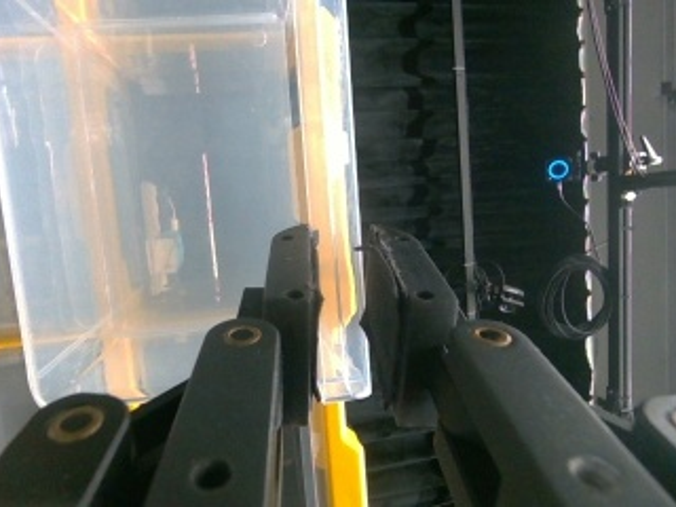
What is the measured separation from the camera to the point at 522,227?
93.28 inches

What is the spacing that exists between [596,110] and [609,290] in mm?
1646

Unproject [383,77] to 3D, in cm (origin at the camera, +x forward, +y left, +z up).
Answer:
(228.4, -22.0, 87.1)

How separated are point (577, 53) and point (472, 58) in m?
0.67

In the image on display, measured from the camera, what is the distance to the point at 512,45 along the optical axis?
251.5 cm

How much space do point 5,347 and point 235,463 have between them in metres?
0.19

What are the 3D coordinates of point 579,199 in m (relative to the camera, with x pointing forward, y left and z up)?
(2.526, -1.275, 0.286)

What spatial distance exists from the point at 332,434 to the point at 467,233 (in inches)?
83.63

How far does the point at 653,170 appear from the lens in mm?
1383

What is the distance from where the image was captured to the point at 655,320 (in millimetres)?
2875

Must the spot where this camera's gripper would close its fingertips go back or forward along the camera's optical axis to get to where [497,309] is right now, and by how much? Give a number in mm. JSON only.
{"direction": "forward", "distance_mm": 2011}

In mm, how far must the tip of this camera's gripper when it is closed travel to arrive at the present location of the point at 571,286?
1522

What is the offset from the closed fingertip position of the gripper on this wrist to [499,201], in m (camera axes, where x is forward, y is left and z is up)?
(2.232, -0.796, 0.264)

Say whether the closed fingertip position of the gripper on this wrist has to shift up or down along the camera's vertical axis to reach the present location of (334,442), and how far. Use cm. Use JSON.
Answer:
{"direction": "down", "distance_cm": 7.9}

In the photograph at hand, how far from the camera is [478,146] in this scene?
2348 millimetres

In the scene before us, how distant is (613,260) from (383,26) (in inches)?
63.19

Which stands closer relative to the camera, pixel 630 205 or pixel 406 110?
pixel 630 205

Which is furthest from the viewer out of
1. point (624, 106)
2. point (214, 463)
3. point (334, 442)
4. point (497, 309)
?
point (497, 309)

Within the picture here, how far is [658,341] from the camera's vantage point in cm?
288.1

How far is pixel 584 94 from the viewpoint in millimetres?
2630

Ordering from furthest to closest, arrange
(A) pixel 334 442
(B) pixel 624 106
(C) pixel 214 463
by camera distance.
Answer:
(B) pixel 624 106 → (A) pixel 334 442 → (C) pixel 214 463

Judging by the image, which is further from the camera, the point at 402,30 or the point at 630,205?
the point at 402,30

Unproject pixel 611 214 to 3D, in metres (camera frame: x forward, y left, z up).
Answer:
(1.381, -0.785, 0.113)

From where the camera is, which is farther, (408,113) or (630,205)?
(408,113)

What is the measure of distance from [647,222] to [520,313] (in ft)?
4.22

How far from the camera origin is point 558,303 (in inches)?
56.39

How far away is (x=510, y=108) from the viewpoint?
7.989 ft
